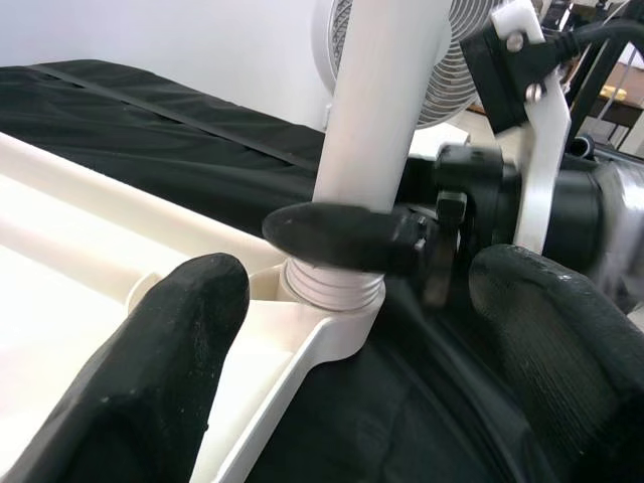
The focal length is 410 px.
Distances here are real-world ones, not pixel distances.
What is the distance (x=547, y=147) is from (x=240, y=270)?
0.109 metres

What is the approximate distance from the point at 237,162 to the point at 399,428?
217 millimetres

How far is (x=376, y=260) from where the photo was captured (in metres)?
0.130

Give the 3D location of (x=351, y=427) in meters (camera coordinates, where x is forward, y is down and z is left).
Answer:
(0.157, 0.072, -0.011)

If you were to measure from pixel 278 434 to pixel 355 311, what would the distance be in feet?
0.179

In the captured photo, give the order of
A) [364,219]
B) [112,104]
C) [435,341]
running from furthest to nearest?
[112,104]
[435,341]
[364,219]

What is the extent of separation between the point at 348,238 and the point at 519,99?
0.240ft

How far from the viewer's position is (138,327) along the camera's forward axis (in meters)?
0.063

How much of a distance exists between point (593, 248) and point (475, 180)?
0.046 m

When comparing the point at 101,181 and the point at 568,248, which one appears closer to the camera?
the point at 568,248

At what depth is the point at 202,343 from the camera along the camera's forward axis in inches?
2.72

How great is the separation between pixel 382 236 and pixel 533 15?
3.29 inches

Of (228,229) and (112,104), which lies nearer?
(228,229)

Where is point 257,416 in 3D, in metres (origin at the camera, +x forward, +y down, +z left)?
(0.126, 0.054, 0.021)

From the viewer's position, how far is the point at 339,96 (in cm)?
14.1

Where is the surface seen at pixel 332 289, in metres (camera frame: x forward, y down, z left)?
(0.156, 0.018, -0.003)

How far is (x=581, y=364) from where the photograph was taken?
6.1 cm

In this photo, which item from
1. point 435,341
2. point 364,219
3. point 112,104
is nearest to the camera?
point 364,219

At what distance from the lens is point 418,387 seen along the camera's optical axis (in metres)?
0.177

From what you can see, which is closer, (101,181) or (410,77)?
(410,77)

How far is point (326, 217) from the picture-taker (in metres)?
0.133

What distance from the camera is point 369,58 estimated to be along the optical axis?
0.429ft

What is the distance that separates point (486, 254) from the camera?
95 millimetres
